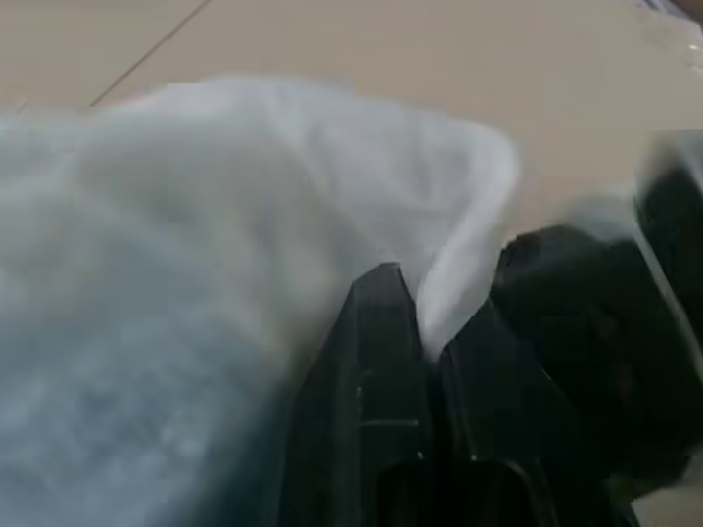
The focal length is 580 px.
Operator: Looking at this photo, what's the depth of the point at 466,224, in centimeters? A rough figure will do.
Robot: 8 cm
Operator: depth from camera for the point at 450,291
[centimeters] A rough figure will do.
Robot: 7 cm
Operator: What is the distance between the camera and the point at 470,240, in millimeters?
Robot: 78 mm
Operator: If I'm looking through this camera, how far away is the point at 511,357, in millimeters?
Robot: 68 mm
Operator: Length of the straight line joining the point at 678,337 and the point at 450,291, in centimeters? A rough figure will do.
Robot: 4 cm
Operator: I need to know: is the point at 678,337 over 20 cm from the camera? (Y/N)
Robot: N
